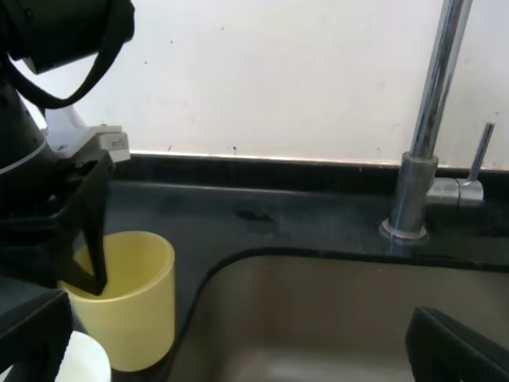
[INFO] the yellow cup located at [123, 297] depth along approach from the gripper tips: 8.8 centimetres.
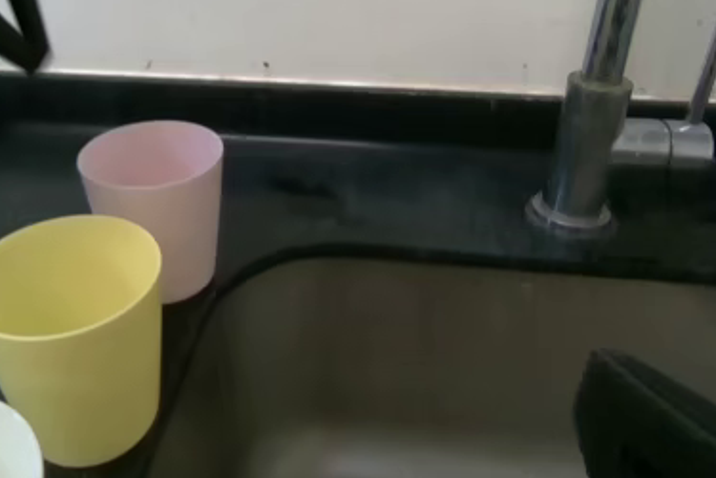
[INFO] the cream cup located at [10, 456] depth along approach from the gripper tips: 3.8 centimetres.
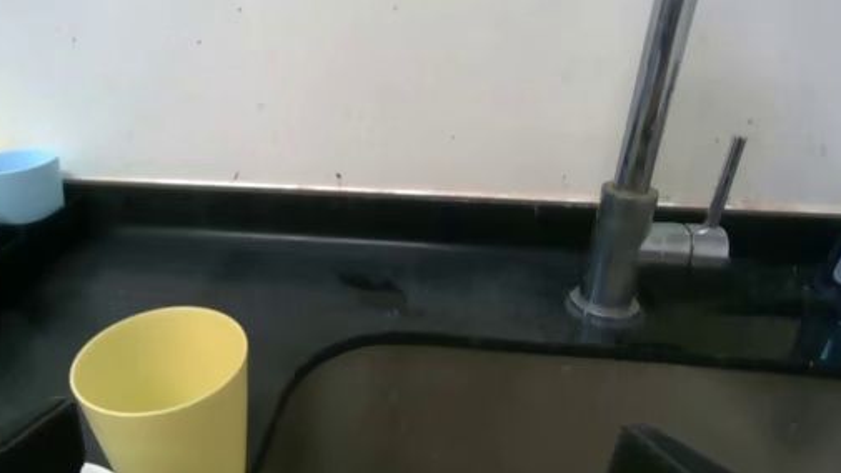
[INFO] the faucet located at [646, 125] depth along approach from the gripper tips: 29.3 centimetres.
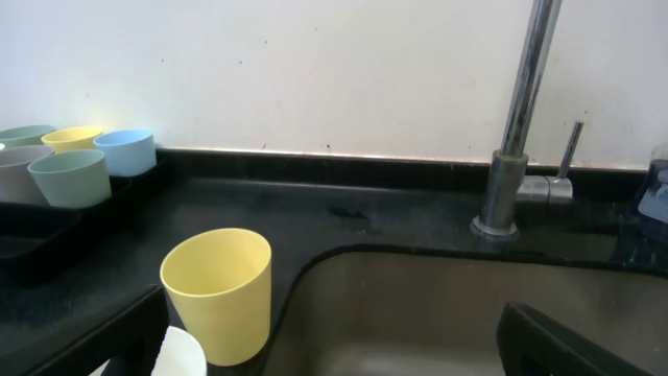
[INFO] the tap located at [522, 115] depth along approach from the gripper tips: 29.3 centimetres.
